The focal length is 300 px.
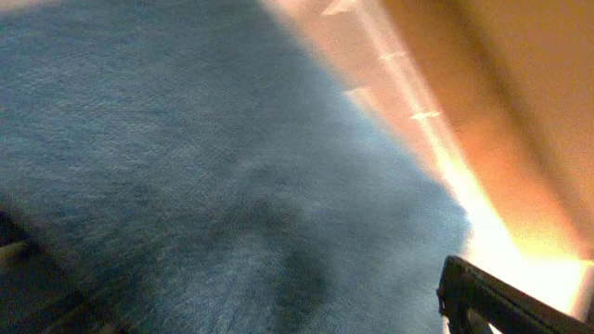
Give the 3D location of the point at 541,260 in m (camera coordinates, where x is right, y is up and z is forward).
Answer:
(0.420, -0.159, 0.514)

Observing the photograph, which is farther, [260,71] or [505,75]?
[505,75]

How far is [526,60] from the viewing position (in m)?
0.631

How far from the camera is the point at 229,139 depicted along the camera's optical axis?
15.5 centimetres

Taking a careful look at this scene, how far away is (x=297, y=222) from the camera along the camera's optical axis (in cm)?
15.6

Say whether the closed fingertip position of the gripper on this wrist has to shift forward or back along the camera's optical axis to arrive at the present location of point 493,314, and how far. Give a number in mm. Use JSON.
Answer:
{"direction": "back", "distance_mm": 24}

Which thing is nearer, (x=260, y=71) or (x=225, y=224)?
(x=225, y=224)

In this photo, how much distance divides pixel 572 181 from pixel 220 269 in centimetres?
83.0

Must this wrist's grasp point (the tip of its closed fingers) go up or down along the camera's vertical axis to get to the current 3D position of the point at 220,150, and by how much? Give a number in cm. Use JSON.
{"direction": "up", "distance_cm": 4.2}

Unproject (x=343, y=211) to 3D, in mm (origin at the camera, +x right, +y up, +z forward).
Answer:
(25, -24, 167)

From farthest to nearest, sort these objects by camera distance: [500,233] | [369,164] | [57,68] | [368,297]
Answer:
[500,233], [369,164], [368,297], [57,68]

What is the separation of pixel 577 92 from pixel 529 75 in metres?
0.089

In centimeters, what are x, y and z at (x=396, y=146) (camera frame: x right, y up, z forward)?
(6.6, 1.5, 20.1)

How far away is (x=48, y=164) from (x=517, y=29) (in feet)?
2.633

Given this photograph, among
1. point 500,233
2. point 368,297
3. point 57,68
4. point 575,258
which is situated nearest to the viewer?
point 57,68

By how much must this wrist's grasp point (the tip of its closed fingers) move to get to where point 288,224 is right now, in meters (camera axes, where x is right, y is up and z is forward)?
(-0.004, 0.005, 0.059)

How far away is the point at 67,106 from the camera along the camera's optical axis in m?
0.120

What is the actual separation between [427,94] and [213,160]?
1.408 feet

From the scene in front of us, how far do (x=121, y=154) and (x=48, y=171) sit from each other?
25mm

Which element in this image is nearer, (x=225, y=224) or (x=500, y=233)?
(x=225, y=224)

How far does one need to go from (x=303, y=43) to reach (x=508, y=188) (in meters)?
0.504

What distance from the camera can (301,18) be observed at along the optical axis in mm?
243

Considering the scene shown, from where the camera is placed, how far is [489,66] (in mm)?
629

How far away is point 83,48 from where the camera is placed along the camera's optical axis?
130 millimetres

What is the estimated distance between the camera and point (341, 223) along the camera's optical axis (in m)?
0.164

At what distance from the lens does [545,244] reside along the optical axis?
0.535 metres

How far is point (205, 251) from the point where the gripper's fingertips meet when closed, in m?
0.053
